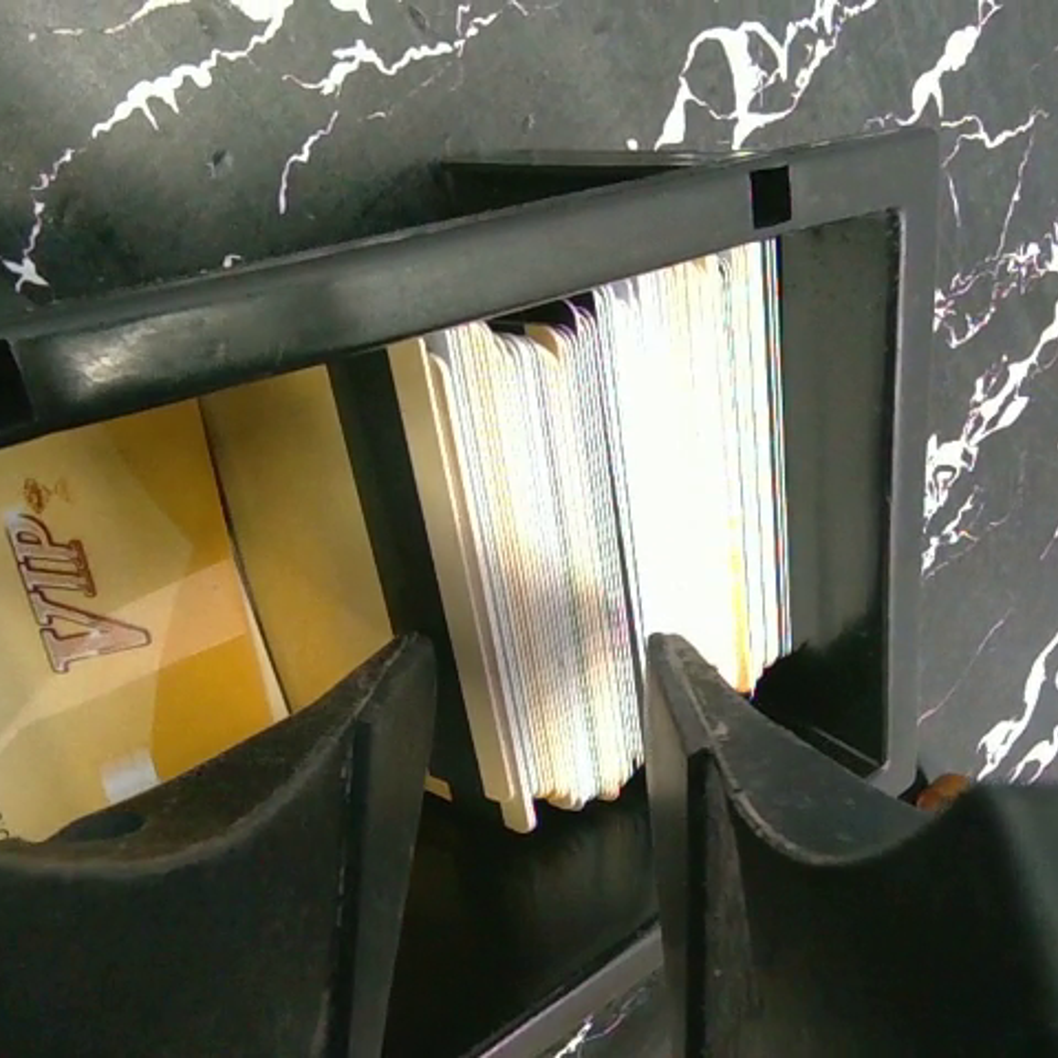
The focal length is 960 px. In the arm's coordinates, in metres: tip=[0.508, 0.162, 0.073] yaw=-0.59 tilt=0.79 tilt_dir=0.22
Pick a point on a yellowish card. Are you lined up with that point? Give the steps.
Yellowish card: at (34, 567)
Where the gripper would land if it went straight down: (524, 646)
Gap right in the image ≈ -0.061 m
Gap up in the image ≈ 0.013 m
Image right, in the arm's axes = (cos(yaw), sin(yaw)) = (cos(-0.59), sin(-0.59)) = (0.831, -0.556)
Image up, in the arm's axes = (-sin(yaw), cos(yaw)) = (0.556, 0.831)
Move = gap right × image right + gap up × image up = -0.061 × (0.831, -0.556) + 0.013 × (0.556, 0.831) = (-0.043, 0.045) m
New position = tip + move = (0.508, 0.162) + (-0.043, 0.045) = (0.465, 0.207) m
Length of the move = √((-0.043)² + 0.045²) = 0.062 m
Lined up (within 0.02 m)? 0.062 ≥ 0.02, so no
